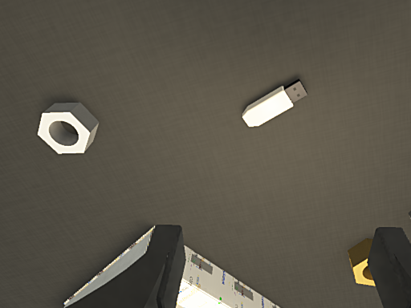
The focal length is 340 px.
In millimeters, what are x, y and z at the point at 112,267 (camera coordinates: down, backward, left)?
(109, -338, 87)

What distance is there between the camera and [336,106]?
0.757 feet

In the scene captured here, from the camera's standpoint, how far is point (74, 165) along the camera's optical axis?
0.29 meters

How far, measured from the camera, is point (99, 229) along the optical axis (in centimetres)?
32.2

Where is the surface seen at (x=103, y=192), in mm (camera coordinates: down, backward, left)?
(33, -298, 84)

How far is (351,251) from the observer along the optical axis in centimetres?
29.8

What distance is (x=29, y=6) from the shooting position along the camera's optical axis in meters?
0.22

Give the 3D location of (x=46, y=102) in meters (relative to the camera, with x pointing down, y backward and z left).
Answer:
(-0.037, -0.258, 0.112)

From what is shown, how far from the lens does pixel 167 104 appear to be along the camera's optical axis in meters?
0.25

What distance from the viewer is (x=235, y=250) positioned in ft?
1.05

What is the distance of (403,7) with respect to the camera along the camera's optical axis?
0.628ft

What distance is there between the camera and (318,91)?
226mm
